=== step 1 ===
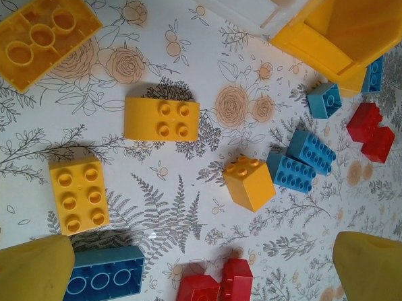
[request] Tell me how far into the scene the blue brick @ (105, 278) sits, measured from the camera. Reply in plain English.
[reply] 19.3 centimeters, roughly.
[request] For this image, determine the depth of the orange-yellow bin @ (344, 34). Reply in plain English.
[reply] Maybe 29.1 centimeters.
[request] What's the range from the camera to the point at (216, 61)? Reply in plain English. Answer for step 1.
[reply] About 23.8 centimeters.
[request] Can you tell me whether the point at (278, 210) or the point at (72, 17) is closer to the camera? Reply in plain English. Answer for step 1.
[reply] The point at (72, 17) is nearer.
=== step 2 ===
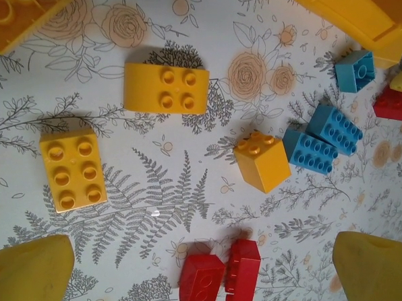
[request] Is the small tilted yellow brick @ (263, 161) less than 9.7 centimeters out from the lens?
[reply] No.
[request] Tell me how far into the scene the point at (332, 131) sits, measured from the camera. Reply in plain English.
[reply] It's roughly 26.6 centimeters from the lens.
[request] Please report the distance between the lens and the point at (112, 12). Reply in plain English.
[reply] The point at (112, 12) sits about 16.6 centimeters away.
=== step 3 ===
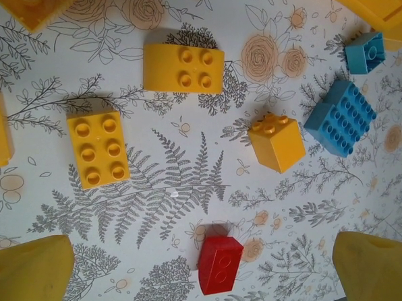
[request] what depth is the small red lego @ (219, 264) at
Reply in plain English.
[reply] It's 24.0 centimeters away.
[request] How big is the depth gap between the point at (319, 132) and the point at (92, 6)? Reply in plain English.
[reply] by 9.8 centimeters
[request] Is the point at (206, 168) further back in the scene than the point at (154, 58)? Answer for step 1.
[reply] Yes.
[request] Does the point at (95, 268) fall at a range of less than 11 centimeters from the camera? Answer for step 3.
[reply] No.
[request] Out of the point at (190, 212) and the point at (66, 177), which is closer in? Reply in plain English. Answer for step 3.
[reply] The point at (66, 177) sits closer.
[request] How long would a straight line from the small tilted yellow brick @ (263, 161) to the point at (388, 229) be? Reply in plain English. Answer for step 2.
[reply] That's roughly 36.1 centimeters.
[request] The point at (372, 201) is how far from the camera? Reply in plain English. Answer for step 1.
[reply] It's roughly 44.4 centimeters from the lens.
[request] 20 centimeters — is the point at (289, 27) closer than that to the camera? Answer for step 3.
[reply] No.
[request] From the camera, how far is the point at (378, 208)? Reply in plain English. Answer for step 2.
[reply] 40.1 centimeters or so.
